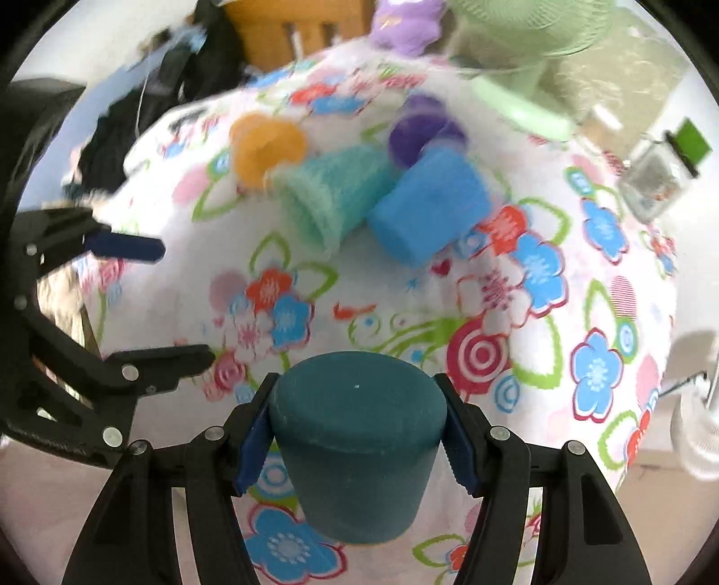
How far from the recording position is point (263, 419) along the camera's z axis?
0.086 m

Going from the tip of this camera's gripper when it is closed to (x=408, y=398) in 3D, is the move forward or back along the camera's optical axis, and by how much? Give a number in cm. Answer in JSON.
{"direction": "back", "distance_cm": 4.3}

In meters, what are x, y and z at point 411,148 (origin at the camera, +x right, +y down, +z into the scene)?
(0.046, -0.134, 0.202)

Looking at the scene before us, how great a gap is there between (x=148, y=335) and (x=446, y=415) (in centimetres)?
25.5

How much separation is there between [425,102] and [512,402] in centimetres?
27.0

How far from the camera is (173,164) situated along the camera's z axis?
0.271 m

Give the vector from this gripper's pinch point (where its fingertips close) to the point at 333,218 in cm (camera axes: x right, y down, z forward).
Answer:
(-1.6, -9.2, 3.5)

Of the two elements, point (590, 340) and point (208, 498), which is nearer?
point (208, 498)

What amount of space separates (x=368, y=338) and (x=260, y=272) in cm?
10.3

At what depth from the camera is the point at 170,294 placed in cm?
21.6

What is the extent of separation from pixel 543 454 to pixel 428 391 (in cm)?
4.6

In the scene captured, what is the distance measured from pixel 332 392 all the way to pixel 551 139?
1.368 ft

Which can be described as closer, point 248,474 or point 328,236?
point 248,474

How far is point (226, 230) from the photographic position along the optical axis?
231 mm

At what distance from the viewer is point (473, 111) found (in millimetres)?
273

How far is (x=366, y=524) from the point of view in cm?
8.6

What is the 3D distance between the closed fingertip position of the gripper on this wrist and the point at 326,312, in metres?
0.085

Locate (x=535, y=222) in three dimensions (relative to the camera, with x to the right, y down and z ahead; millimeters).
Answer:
(173, -83, 220)

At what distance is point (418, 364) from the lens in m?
0.189

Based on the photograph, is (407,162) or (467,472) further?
(407,162)

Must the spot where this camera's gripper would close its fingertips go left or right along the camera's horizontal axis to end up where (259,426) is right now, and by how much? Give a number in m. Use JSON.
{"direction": "left", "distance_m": 0.033}

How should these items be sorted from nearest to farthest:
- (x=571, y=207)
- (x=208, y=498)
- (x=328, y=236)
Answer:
(x=208, y=498)
(x=328, y=236)
(x=571, y=207)

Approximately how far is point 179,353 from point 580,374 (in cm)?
28.3

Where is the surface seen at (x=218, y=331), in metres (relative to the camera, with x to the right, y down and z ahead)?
(-0.112, 0.019, 0.203)

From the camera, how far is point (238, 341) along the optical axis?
200 millimetres

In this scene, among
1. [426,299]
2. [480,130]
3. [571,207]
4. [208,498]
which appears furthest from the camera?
[480,130]

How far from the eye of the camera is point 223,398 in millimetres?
187
